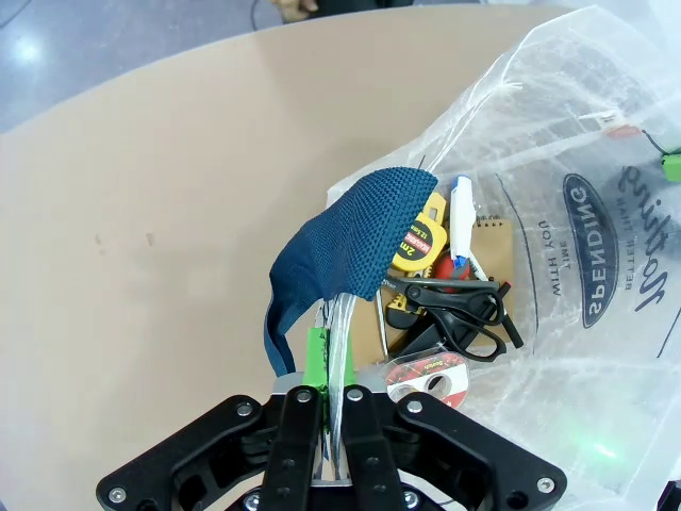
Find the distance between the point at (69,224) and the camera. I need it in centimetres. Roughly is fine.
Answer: 35 cm or so.
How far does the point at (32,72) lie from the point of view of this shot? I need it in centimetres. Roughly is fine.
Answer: It's roughly 104 cm from the lens.
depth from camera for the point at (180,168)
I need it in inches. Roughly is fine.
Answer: I'd estimate 15 in.
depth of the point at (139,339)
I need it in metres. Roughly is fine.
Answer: About 0.36 m.
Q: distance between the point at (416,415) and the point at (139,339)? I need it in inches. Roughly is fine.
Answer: ~14 in
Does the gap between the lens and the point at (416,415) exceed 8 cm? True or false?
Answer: true
